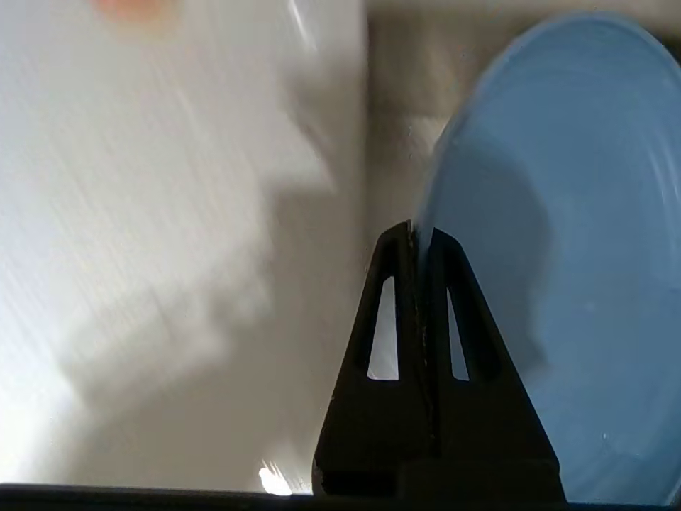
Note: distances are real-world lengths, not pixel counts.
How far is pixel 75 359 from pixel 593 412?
0.267 meters

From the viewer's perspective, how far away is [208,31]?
0.316 m

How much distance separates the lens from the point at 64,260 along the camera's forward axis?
27.9 cm

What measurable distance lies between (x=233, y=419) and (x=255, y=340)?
0.152ft

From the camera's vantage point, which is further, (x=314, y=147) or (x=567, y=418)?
(x=314, y=147)

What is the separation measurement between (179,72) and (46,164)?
9.9cm

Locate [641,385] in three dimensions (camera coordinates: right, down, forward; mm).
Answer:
(125, 54, 184)

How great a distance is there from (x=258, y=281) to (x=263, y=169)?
73mm

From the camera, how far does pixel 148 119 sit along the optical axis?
30.0 centimetres

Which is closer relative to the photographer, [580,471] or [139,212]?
[580,471]

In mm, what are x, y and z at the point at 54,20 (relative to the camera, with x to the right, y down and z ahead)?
(-183, -150, 307)

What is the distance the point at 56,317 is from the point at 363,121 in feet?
0.735

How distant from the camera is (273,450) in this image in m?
0.269

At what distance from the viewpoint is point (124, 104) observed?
300 mm

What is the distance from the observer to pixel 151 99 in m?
0.303

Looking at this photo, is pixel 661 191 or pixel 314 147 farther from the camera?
pixel 314 147

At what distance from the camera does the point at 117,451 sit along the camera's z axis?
10.33 inches

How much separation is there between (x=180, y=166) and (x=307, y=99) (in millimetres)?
94

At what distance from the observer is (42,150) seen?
290mm

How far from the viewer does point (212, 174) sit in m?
0.297

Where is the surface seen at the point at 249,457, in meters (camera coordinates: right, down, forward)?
(-0.052, 0.116, 0.267)
